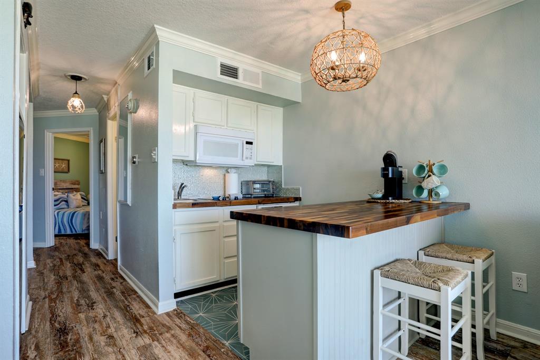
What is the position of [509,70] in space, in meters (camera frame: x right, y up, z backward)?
(1.66, 0.75, -2.06)

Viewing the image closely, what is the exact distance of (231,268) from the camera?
3084mm

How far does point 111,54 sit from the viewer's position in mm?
2885

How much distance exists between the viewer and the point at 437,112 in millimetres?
2398

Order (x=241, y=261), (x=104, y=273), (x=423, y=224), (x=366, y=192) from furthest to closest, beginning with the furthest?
(x=104, y=273), (x=366, y=192), (x=423, y=224), (x=241, y=261)

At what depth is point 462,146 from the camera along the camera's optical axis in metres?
2.27

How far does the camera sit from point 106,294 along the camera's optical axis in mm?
2871

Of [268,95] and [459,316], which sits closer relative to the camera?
[459,316]

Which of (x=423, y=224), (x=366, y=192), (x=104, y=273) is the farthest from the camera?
(x=104, y=273)

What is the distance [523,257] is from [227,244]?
7.85 feet

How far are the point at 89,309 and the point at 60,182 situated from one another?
21.0ft

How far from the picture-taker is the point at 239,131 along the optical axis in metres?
3.43

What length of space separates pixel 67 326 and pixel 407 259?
249 centimetres

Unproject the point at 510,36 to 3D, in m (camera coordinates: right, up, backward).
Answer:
(1.66, 0.99, -2.05)

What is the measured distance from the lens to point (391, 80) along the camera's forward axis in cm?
271

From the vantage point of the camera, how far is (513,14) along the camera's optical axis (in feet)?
6.68

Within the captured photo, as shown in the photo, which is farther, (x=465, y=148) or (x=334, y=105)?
(x=334, y=105)

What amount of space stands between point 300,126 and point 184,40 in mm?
1609

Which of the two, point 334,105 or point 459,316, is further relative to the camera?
point 334,105

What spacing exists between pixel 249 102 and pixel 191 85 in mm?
783

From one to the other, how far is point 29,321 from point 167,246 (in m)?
1.15

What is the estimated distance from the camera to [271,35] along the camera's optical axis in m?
2.57

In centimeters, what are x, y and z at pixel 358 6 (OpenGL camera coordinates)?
(64, 125, -215)
